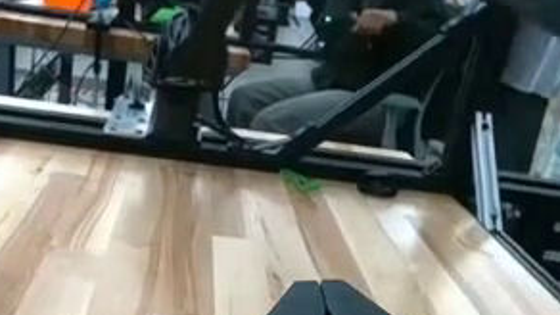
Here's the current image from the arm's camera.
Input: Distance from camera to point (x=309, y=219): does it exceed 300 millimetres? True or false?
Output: True
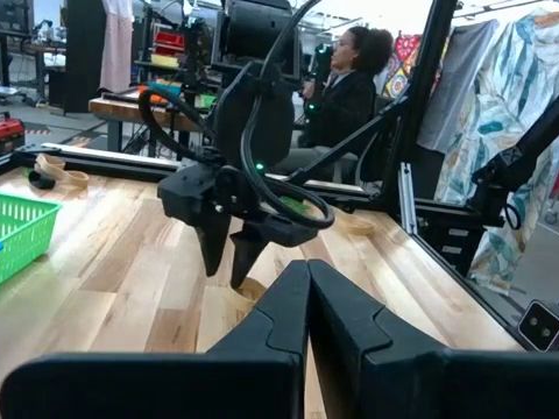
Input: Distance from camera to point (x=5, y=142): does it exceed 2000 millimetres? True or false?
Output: True
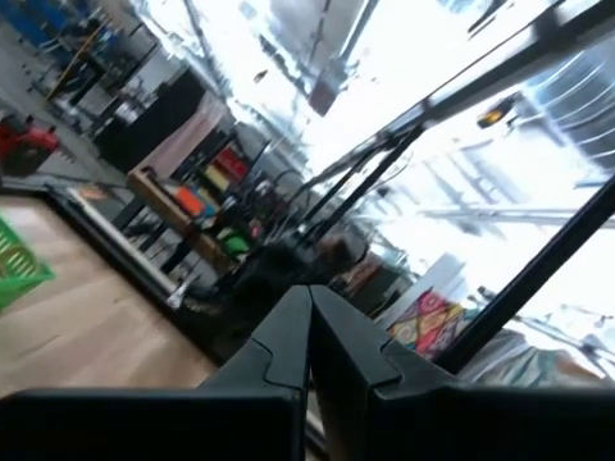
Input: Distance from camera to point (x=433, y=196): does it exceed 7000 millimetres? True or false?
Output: False
